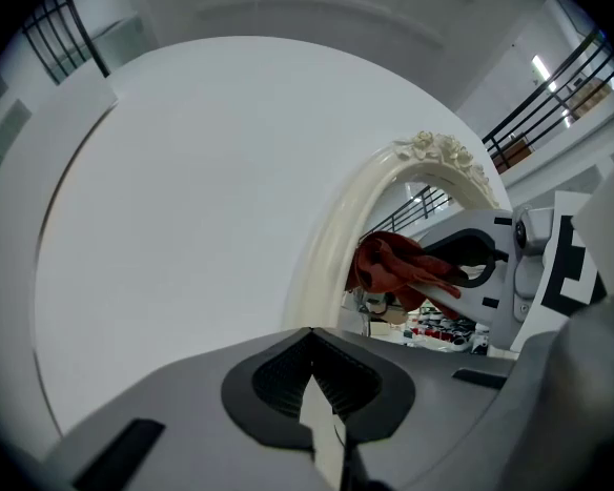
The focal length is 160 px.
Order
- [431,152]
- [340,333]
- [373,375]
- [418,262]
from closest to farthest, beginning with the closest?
1. [373,375]
2. [340,333]
3. [418,262]
4. [431,152]

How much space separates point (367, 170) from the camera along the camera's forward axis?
186 millimetres

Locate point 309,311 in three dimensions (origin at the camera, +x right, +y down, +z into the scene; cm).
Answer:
(0.2, 6.1, 14.0)

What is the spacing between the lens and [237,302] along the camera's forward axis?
0.14 m

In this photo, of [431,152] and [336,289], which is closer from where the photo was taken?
[336,289]

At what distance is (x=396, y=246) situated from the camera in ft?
0.49

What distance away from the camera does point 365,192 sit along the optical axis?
0.576 ft

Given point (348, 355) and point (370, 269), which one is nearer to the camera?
point (348, 355)

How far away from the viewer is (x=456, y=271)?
118mm

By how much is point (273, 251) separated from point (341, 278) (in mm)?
72

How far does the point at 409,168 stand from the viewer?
0.665 feet

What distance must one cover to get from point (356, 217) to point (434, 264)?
0.299 ft

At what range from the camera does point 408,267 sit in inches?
5.07

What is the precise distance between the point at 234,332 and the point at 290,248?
101mm

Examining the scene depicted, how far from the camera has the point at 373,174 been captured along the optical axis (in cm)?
18.5

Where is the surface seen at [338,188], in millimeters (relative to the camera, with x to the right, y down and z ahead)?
(36, -67, 180)

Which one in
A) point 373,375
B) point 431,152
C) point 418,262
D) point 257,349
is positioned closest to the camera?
point 373,375

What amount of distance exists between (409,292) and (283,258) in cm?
12.4

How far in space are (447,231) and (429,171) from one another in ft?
0.58

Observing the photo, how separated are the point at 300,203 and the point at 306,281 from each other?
85mm

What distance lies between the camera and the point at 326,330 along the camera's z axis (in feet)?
0.33

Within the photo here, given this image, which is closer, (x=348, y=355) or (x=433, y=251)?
(x=348, y=355)

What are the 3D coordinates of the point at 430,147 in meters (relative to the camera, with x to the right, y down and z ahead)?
(0.208, -0.168, 0.204)
